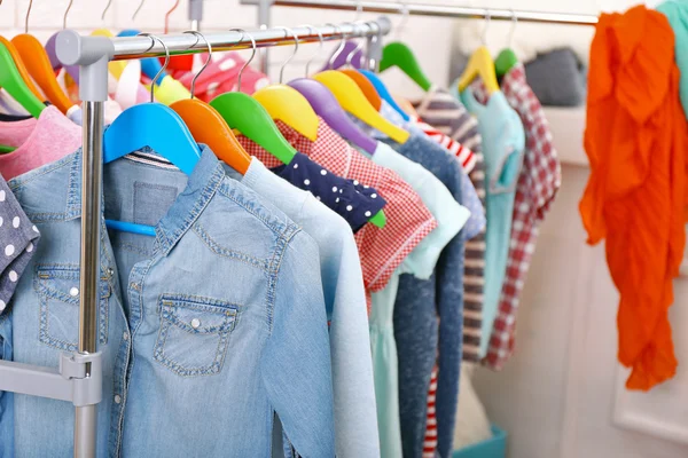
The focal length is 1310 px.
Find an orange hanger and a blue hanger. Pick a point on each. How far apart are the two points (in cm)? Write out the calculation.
Orange hanger: at (211, 126), depth ≈ 159.5 cm
Blue hanger: at (154, 136), depth ≈ 155.2 cm
Difference across the image ≈ 6.6 cm
Depth difference = 159.5 - 155.2 = 4.3 cm
Total distance = √(difference across the image² + depth difference²) = √(6.6² + 4.3²) = 7.9 cm
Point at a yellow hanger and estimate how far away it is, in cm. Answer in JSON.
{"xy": [289, 102], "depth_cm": 176.0}
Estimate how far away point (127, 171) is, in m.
1.599
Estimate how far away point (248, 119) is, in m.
1.677
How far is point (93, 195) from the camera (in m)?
1.448
